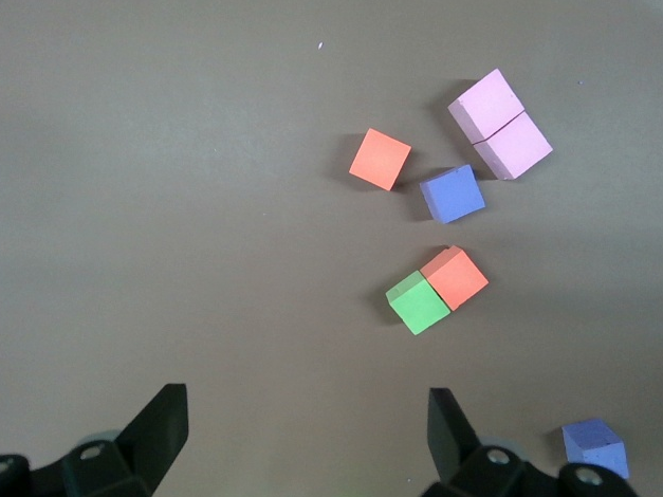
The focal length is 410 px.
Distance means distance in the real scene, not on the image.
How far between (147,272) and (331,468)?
0.437 meters

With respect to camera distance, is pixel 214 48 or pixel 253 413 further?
pixel 253 413

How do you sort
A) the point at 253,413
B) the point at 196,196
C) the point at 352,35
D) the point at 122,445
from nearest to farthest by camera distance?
1. the point at 122,445
2. the point at 352,35
3. the point at 196,196
4. the point at 253,413

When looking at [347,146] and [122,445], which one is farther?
[347,146]

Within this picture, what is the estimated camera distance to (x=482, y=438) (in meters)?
0.652

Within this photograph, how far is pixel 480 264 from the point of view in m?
0.607

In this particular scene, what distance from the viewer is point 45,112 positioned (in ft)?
1.964

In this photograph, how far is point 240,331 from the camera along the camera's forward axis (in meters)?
0.642

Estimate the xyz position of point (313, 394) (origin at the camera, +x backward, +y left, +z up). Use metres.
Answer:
(-0.653, 0.029, -0.235)

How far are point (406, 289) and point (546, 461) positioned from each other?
0.389 m

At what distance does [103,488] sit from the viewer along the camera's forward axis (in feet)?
0.282

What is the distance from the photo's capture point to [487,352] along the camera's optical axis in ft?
2.061

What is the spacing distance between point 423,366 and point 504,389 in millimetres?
134

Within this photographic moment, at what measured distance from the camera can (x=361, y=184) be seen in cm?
59.7

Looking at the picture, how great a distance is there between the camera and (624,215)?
23.04 inches

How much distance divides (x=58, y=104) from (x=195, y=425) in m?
0.537

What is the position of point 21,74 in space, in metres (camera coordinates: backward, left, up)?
(-0.591, 0.445, 0.250)

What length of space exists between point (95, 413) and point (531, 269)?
0.737 m

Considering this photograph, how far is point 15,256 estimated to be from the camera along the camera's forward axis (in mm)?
638

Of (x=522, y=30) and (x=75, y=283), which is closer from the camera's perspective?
(x=522, y=30)

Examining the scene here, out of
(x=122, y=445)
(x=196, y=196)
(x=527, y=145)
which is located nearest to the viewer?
(x=122, y=445)

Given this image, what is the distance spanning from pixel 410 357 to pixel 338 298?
0.147 metres

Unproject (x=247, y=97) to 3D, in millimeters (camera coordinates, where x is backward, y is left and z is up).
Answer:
(-583, 118, 214)
